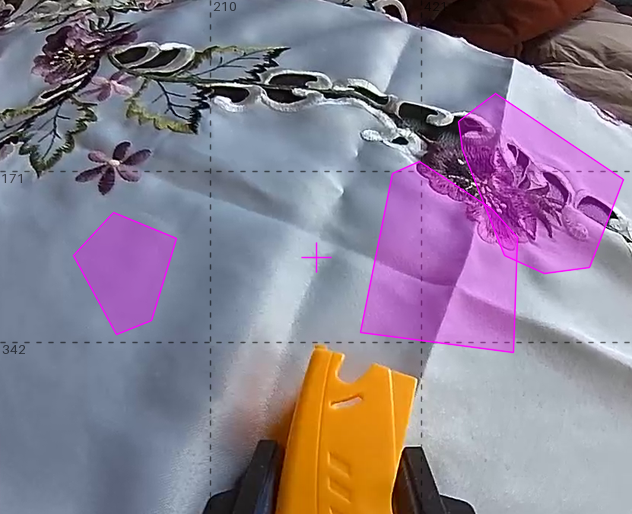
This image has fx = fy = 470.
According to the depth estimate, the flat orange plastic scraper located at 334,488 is 92 millimetres from the camera.
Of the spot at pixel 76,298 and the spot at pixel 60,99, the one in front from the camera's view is the spot at pixel 76,298.
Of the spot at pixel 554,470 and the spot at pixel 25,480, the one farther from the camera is the spot at pixel 554,470.
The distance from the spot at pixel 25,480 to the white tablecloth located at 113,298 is 62 millimetres.
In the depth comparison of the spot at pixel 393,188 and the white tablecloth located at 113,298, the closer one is the white tablecloth located at 113,298.
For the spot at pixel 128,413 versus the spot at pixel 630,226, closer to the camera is the spot at pixel 128,413.
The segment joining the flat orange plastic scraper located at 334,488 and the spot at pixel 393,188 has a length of 123 millimetres.
